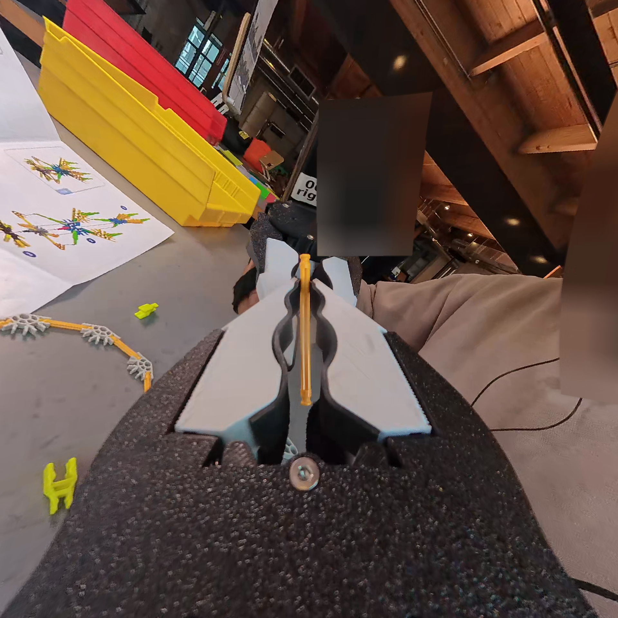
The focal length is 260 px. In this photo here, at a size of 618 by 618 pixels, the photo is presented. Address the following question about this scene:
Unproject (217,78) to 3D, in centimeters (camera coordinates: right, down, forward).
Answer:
(-163.1, -409.9, 460.1)

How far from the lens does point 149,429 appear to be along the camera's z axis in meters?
0.064

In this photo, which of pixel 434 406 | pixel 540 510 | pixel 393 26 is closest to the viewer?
pixel 434 406

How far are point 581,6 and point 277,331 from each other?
3.410m

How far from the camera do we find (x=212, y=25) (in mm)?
4489

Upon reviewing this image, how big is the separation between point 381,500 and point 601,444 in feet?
0.866

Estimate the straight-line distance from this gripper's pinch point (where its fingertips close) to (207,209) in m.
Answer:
0.314

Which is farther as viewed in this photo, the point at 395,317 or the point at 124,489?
the point at 395,317

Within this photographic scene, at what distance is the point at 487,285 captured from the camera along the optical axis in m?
0.370

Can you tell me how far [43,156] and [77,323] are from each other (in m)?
0.225

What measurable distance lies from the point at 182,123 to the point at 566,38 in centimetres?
326.3

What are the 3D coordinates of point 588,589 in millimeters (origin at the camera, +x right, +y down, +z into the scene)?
(174, 174, 161)

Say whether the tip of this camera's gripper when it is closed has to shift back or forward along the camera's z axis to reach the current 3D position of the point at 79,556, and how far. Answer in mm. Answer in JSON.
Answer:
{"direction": "back", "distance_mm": 108}

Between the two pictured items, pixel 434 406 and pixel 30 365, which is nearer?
pixel 434 406

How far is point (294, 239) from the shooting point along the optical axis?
0.213 m

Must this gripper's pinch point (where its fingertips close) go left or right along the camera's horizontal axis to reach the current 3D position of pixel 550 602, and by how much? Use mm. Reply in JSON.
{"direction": "right", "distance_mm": 35}

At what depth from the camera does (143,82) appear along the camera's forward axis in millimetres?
532

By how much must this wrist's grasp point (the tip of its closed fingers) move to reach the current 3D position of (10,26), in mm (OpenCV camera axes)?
(-548, -504, 323)

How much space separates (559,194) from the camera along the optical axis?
12.704 ft

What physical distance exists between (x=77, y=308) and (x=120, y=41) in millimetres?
636

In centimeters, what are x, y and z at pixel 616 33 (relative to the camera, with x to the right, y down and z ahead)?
(249.6, -223.5, 210.5)

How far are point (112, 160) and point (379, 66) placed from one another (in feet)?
13.970

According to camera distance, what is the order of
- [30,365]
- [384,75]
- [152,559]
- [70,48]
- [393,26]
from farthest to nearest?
[384,75], [393,26], [70,48], [30,365], [152,559]

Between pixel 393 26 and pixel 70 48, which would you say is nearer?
pixel 70 48

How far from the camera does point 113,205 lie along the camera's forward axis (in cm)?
30.1

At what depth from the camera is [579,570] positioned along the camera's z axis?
0.546ft

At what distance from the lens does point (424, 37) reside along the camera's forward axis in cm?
299.8
